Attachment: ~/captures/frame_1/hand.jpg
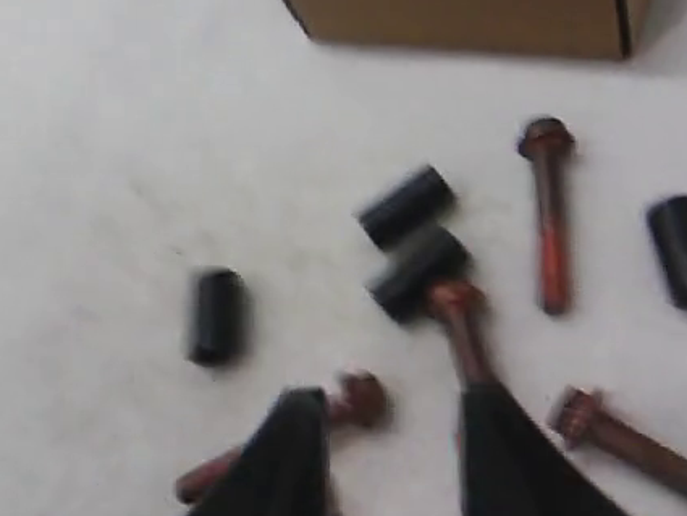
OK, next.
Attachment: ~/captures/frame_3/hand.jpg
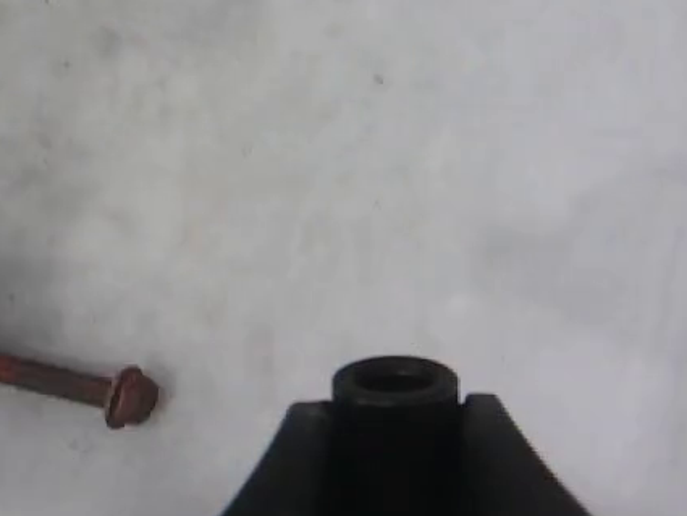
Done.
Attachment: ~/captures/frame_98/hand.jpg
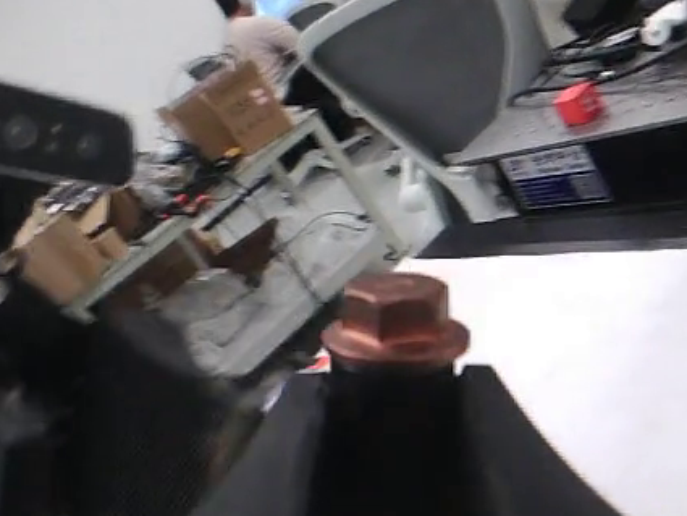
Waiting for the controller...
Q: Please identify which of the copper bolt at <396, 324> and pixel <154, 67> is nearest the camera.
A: the copper bolt at <396, 324>
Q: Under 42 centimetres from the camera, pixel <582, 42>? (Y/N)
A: N
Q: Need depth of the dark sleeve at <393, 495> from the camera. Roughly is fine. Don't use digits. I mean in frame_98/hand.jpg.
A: eleven centimetres
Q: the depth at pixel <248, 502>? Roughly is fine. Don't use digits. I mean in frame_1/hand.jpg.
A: nine centimetres
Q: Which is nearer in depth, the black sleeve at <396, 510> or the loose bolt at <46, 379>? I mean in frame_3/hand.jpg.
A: the black sleeve
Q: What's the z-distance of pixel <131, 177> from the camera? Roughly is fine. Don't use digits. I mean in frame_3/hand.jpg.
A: twenty-six centimetres
